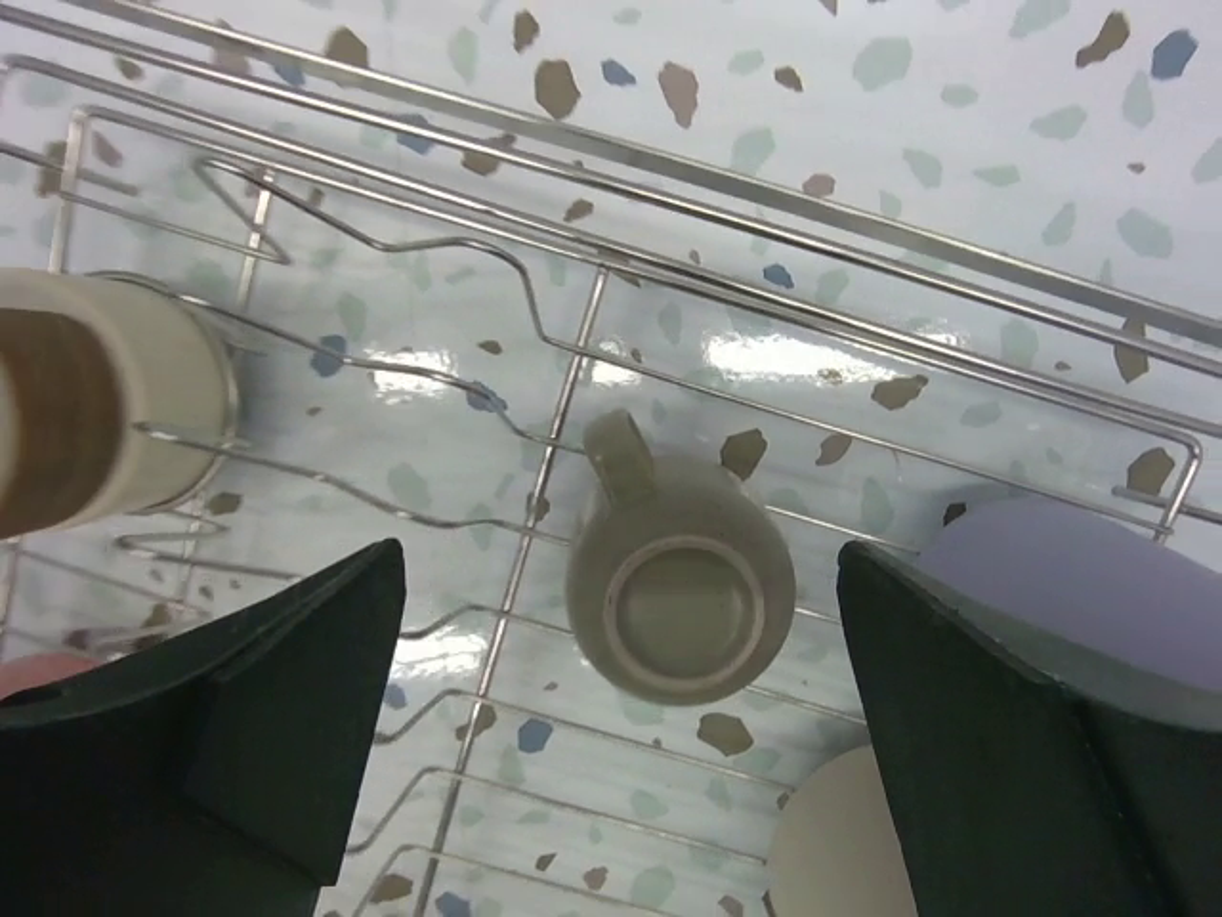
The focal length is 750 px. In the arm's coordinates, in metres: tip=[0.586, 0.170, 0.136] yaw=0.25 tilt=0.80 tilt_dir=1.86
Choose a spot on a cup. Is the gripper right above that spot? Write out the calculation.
Cup: pixel (680, 591)
Spot straight below the gripper: (627, 530)
Gap right in the image ≈ 0.013 m
Gap up in the image ≈ -0.015 m
Image right, in the arm's axes = (cos(yaw), sin(yaw)) = (cos(0.25), sin(0.25)) = (0.969, 0.247)
Image up, in the arm's axes = (-sin(yaw), cos(yaw)) = (-0.247, 0.969)
Move = gap right × image right + gap up × image up = 0.013 × (0.969, 0.247) + (-0.015) × (-0.247, 0.969) = (0.016, -0.011) m
New position = tip + move = (0.586, 0.170) + (0.016, -0.011) = (0.602, 0.159) m
Length of the move = √(0.016² + (-0.011)²) = 0.019 m
Lined up (within 0.02 m)? 0.019 < 0.02, so yes
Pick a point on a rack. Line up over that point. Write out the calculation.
Rack: pixel (226, 153)
Spot straight below the gripper: (627, 530)
Gap right in the image ≈ -0.140 m
Gap up in the image ≈ 0.118 m
Image right, in the arm's axes = (cos(yaw), sin(yaw)) = (cos(0.25), sin(0.25)) = (0.969, 0.247)
Image up, in the arm's axes = (-sin(yaw), cos(yaw)) = (-0.247, 0.969)
Move = gap right × image right + gap up × image up = -0.140 × (0.969, 0.247) + 0.118 × (-0.247, 0.969) = (-0.165, 0.080) m
New position = tip + move = (0.586, 0.170) + (-0.165, 0.080) = (0.421, 0.250) m
Length of the move = √((-0.165)² + 0.080²) = 0.183 m
Lined up before the move (within 0.02 m)? 0.183 ≥ 0.02, so no
